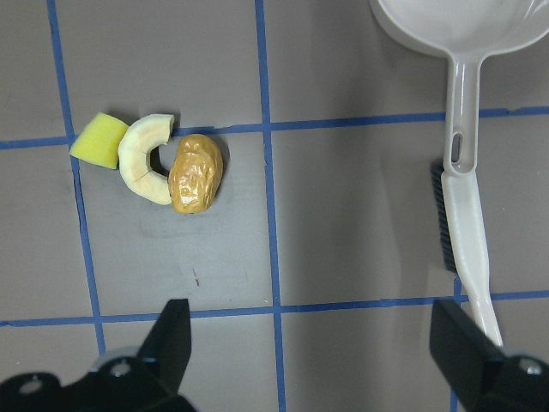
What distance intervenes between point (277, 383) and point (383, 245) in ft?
0.784

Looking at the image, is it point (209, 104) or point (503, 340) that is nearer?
point (209, 104)

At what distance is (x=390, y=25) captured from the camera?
437 millimetres

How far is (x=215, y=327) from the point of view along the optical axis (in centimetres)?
53.2

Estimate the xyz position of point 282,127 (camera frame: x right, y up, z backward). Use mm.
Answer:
(1, 94, -484)

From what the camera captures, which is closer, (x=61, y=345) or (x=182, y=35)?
(x=182, y=35)

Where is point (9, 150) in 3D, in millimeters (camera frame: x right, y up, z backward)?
(-330, 66, -484)

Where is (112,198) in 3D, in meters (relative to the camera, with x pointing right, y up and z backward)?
(-0.209, 0.008, -0.497)

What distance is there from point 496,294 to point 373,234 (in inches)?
7.33

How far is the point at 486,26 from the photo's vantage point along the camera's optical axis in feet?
1.522

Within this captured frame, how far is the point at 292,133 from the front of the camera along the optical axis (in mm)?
485

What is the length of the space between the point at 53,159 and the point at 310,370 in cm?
42.7

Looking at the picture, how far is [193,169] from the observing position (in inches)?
17.34

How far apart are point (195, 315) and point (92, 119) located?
27.6 centimetres

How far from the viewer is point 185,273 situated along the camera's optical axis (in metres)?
0.517

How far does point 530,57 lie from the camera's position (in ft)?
1.553

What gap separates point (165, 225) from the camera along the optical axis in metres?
0.505

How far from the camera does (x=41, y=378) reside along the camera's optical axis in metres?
0.093

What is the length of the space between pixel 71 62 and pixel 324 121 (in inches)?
11.99

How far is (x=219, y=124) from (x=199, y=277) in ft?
0.643
